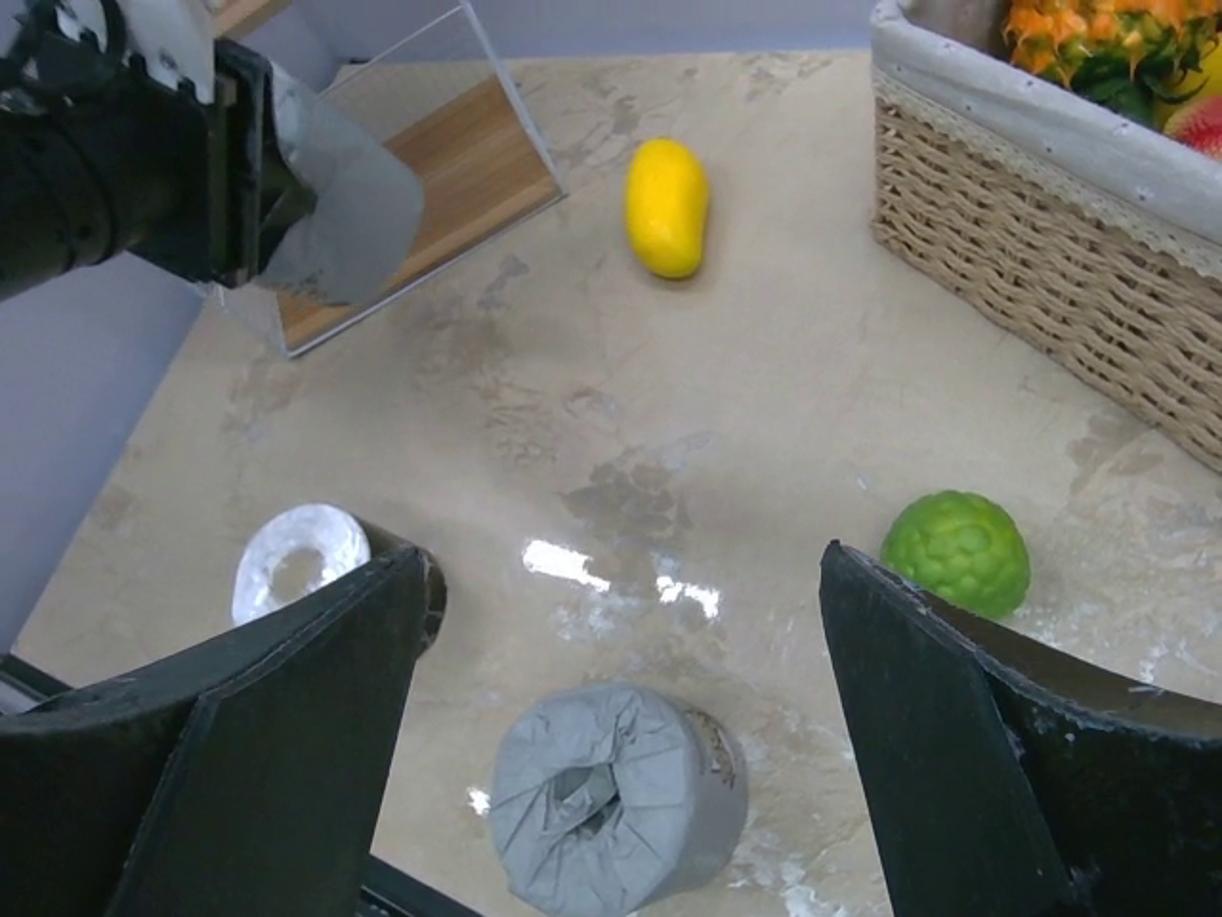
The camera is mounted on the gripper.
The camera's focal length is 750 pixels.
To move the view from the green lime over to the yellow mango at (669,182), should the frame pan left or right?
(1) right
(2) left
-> 2
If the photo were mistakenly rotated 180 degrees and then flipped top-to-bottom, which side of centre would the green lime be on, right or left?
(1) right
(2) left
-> 2
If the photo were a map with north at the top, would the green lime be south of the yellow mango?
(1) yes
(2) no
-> 1
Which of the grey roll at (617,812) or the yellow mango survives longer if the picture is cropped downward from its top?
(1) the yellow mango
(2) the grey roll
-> 2
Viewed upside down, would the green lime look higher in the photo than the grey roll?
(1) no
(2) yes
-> 1
